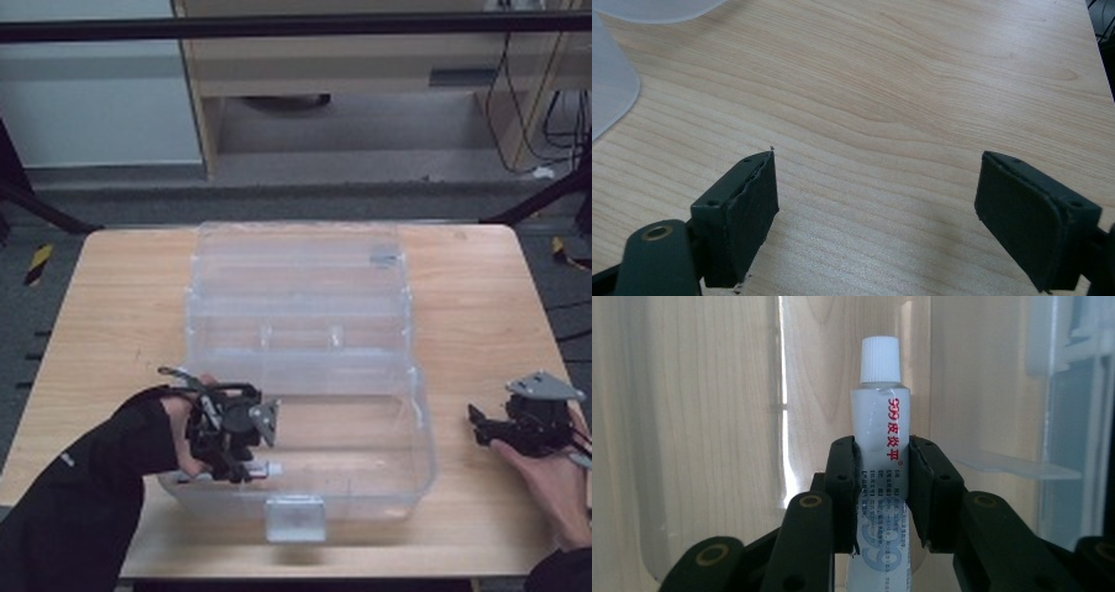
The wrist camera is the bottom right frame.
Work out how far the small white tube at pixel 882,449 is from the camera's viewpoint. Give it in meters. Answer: 0.094 meters
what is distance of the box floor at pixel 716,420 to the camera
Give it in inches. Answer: 6.0 inches
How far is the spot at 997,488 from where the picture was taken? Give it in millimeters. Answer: 165 millimeters
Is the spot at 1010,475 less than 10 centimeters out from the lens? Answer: No
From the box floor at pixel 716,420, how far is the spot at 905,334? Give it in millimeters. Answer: 119 millimeters
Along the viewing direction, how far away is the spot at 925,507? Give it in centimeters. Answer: 8.0 centimeters
